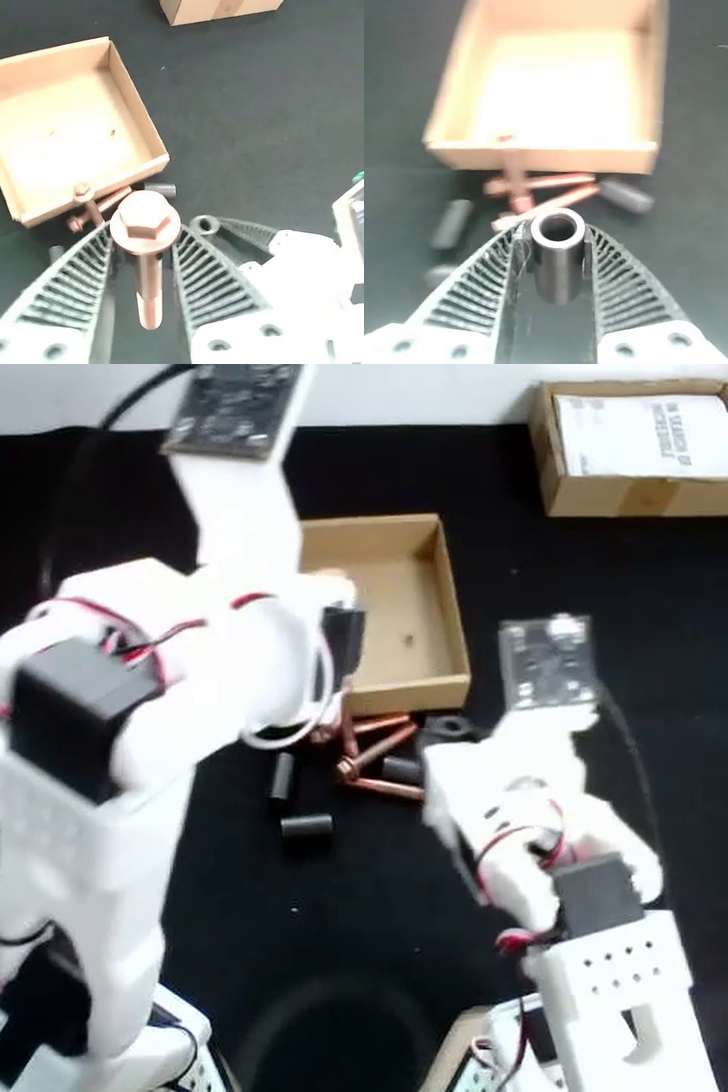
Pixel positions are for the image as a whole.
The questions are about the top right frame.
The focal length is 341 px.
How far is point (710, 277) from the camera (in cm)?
22.8
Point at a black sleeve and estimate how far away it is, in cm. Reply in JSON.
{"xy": [558, 261], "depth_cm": 12.1}
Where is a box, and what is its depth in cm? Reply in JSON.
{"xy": [543, 156], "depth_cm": 23.9}
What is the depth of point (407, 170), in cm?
28.5
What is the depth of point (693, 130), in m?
0.270
